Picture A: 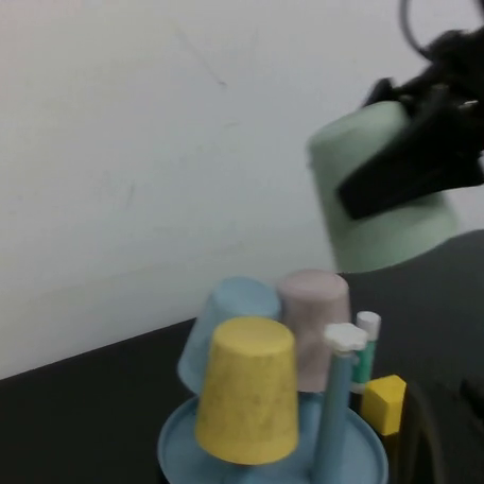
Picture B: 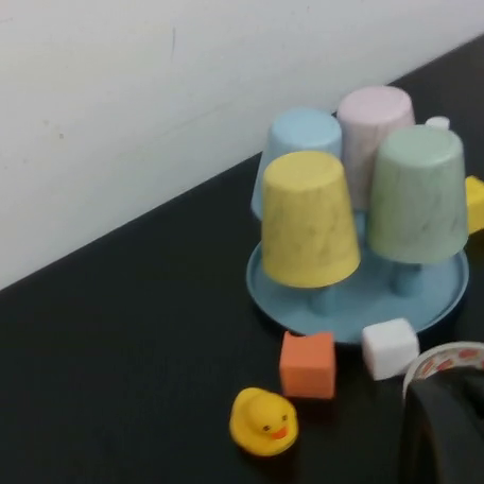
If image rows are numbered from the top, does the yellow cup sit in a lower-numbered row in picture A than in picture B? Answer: no
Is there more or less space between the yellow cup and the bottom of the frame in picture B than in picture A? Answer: more
